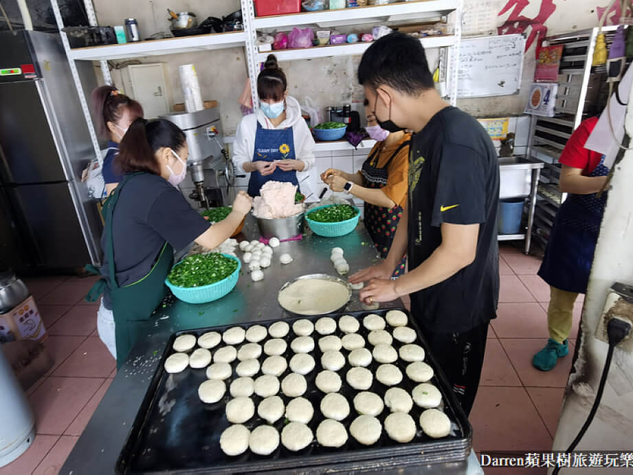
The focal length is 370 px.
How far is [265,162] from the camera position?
281cm

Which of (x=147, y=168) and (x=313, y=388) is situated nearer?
(x=313, y=388)

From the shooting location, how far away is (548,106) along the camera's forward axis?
3730 millimetres

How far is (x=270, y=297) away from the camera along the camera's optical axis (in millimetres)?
1640

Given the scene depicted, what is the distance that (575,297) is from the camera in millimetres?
2377

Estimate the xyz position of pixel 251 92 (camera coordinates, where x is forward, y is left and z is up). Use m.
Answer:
(3.55, 0.63, 1.39)

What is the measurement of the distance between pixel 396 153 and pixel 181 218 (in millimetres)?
1224

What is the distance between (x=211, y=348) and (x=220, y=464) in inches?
18.9

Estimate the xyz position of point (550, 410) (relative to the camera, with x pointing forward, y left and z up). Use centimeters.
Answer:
(227, -138, -103)

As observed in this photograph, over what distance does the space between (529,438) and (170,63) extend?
15.2 feet

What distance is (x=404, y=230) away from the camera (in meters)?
1.67

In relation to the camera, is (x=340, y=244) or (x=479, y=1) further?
(x=479, y=1)

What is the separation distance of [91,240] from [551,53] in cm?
513

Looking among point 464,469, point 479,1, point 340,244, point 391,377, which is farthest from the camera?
point 479,1

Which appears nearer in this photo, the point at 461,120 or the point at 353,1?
the point at 461,120

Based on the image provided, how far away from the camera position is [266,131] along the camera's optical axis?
2965 mm

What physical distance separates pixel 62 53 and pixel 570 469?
5.07 meters

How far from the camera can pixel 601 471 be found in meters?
1.31

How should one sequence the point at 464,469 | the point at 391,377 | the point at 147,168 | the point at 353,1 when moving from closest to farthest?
1. the point at 464,469
2. the point at 391,377
3. the point at 147,168
4. the point at 353,1

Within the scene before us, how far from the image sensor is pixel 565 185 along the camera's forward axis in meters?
2.10

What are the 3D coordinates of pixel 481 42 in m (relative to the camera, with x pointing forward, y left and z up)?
(3.90, -1.69, 2.00)

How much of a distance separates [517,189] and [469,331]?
2.85m

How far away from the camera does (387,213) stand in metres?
2.23
